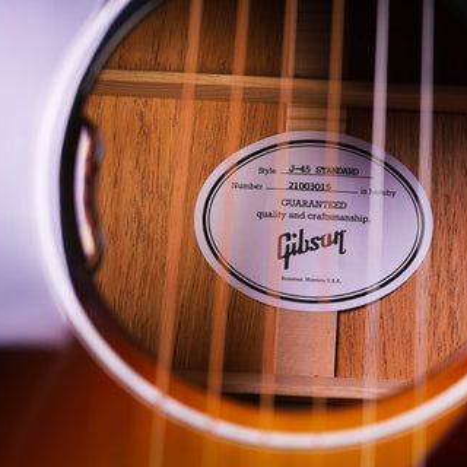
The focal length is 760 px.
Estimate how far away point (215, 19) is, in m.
0.224
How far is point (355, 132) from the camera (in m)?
0.220
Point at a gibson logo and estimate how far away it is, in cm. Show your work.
Pixel: (307, 244)
Opposite edges: (279, 248), (343, 238)
Span in the image = sqrt((343 - 279)**2 + (248 - 238)**2) = 65 px
True span ~ 1.9 cm
Distance = focal length * true span / span in the image = 760 * 1.9 / 65 = 22.2 cm
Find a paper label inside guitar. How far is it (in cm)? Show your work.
Pixel: (314, 222)
Opposite edges: (197, 213), (431, 228)
Span in the image = sqrt((431 - 197)**2 + (228 - 213)**2) = 234 px
True span ~ 6.7 cm
Distance = focal length * true span / span in the image = 760 * 6.7 / 234 = 21.8 cm
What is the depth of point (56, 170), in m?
0.144
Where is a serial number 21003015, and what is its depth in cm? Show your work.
Pixel: (308, 186)
Opposite edges: (288, 184), (330, 187)
Span in the image = sqrt((330 - 288)**2 + (187 - 184)**2) = 42 px
True span ~ 1.2 cm
Distance = focal length * true span / span in the image = 760 * 1.2 / 42 = 21.7 cm
